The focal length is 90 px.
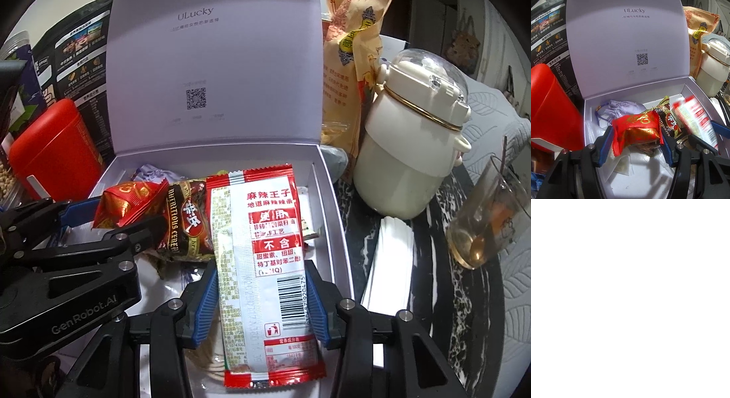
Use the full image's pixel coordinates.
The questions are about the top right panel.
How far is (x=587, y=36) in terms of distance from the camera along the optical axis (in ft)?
0.35

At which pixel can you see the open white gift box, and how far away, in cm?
(697, 90), 15.8 cm

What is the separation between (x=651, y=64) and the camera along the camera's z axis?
5.85 inches

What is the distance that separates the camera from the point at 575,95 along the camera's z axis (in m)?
0.17

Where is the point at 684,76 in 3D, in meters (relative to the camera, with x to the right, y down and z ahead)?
(0.115, -0.051, 0.175)

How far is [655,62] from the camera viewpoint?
147mm

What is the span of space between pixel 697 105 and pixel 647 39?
0.445ft

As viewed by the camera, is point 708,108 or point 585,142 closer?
point 585,142

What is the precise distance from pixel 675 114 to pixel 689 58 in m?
0.14

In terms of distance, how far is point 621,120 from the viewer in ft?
0.33

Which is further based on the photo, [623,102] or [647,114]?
[623,102]

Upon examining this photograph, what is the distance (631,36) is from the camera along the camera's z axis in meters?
0.12

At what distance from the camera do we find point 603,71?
13.7cm

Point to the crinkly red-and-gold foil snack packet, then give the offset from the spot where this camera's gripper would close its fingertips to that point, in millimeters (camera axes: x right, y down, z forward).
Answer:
[636,128], offset (1, -12, -40)

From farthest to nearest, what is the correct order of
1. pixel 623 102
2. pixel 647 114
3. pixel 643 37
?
pixel 623 102 > pixel 643 37 > pixel 647 114

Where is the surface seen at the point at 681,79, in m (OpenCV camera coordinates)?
(0.108, -0.043, 0.176)

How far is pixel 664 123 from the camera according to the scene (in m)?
0.12

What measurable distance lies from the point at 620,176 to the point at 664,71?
198 mm

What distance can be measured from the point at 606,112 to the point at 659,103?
9.0 cm
